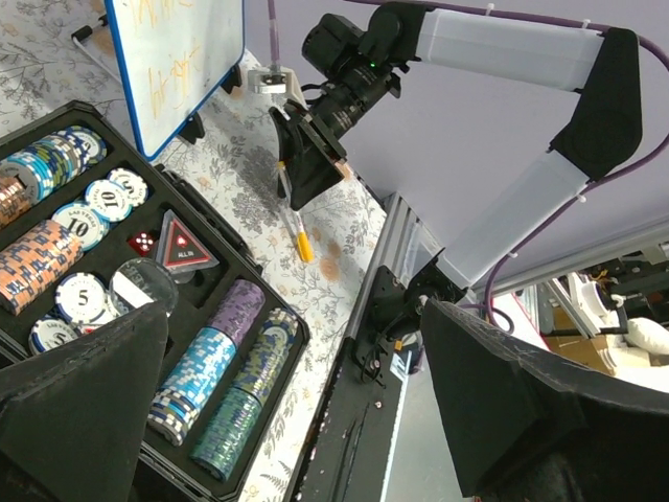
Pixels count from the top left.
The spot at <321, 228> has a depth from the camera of 683 mm.
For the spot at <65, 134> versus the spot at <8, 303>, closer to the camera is the spot at <8, 303>.
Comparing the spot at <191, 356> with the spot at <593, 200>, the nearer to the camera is the spot at <191, 356>.
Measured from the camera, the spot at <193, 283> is 429 mm away.
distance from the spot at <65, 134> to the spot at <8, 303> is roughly 156 mm
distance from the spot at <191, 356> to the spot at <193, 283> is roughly 82 mm
